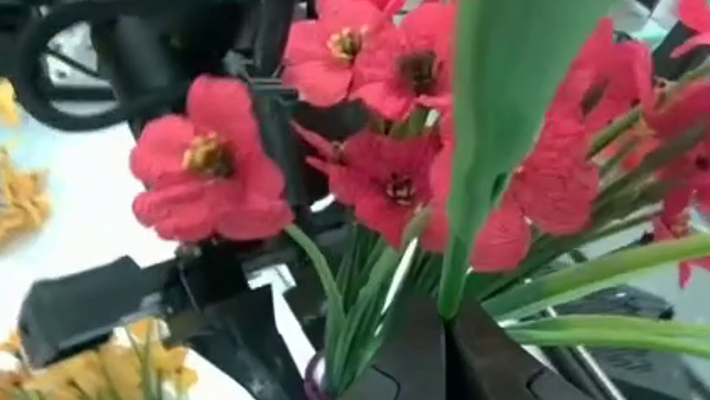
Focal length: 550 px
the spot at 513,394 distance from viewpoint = 0.064 m
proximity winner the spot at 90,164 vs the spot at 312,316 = The spot at 312,316
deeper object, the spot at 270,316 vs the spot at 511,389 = The spot at 270,316
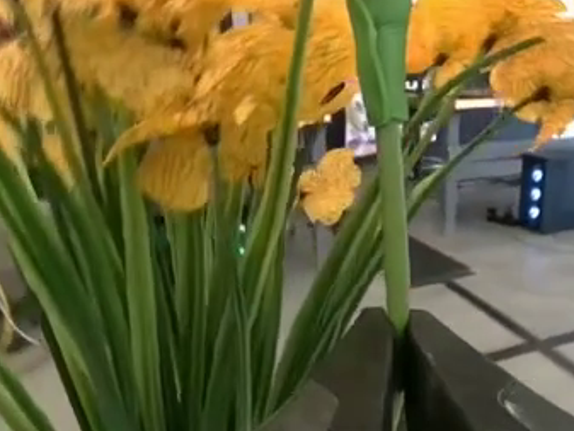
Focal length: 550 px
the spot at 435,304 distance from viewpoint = 2.324 m
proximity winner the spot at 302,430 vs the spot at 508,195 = The spot at 302,430
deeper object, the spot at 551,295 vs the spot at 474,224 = The spot at 474,224
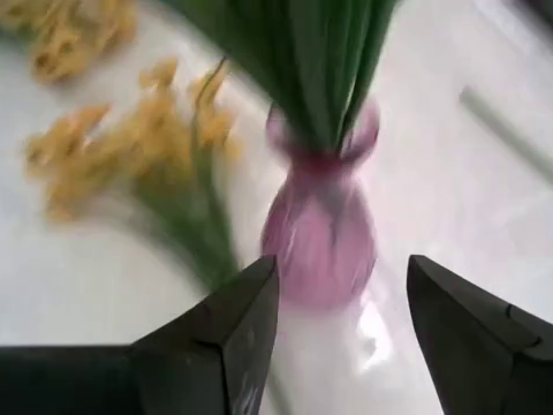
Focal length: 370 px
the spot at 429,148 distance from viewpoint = 0.271 m
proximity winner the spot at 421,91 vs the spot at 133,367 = The spot at 133,367
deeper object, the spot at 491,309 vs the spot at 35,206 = The spot at 35,206
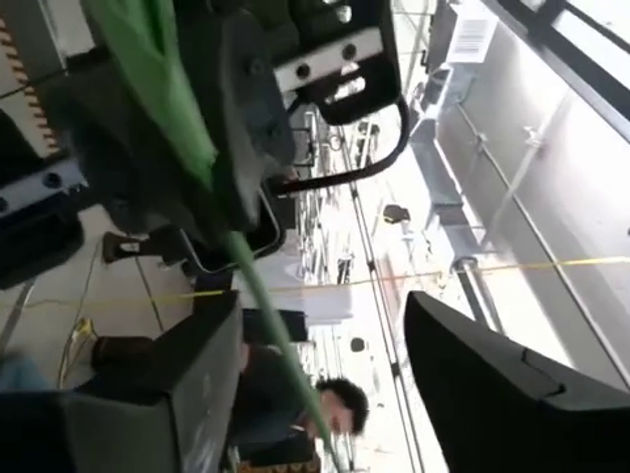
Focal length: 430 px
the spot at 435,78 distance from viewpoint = 3.433 m
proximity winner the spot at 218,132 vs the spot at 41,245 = The spot at 218,132
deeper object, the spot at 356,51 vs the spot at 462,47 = The spot at 462,47
